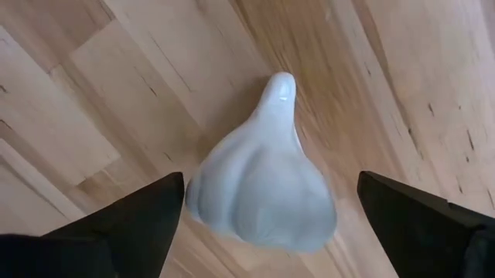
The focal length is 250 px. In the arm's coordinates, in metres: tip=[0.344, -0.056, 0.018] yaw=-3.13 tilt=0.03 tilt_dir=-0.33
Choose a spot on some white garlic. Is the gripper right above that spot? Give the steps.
White garlic: pixel (263, 193)
Where the gripper would land: (276, 181)
Gap right in the picture ≈ -0.006 m
Gap up in the picture ≈ 0.000 m
Picture right, in the arm's axes = (cos(yaw), sin(yaw)) = (cos(-3.13), sin(-3.13)) = (-1.000, -0.012)
Picture up, in the arm's axes = (-sin(yaw), cos(yaw)) = (0.012, -1.000)
Move = gap right × picture right + gap up × picture up = -0.006 × (-1.000, -0.012) + 0.000 × (0.012, -1.000) = (0.006, 0.000) m
New position = tip + move = (0.344, -0.056) + (0.006, 0.000) = (0.350, -0.056) m
Length of the move = √(0.006² + 0.000²) = 0.006 m
Lined up (within 0.02 m)? 0.006 < 0.02, so yes
